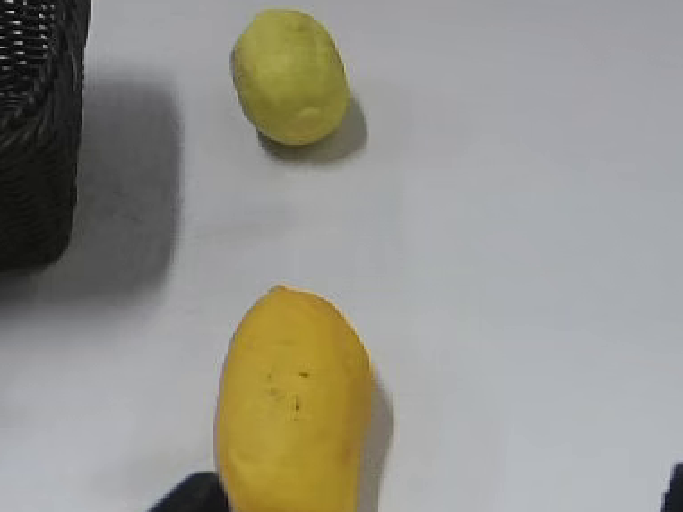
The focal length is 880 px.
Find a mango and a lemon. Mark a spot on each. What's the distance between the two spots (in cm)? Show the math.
Mango: pixel (294, 419), depth ≈ 31.0 cm
Lemon: pixel (291, 76), depth ≈ 43.2 cm
Gap across the image ≈ 16.2 cm
Depth gap = 43.2 - 31.0 = 12.2 cm
Total distance = √(gap across the image² + depth gap²) = √(16.2² + 12.2²) = 20.3 cm
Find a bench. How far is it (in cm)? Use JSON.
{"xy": [601, 231], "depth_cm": 43.2}
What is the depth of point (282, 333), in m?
0.329
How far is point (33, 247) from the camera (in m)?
0.392
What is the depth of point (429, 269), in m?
0.417
